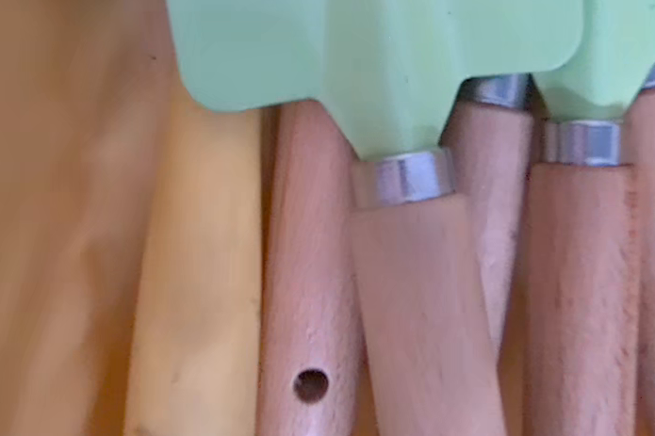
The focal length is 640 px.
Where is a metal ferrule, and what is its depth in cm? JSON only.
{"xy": [584, 140], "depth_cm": 12.3}
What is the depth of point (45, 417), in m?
0.106
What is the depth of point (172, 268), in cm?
11.8
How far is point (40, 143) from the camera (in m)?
0.108
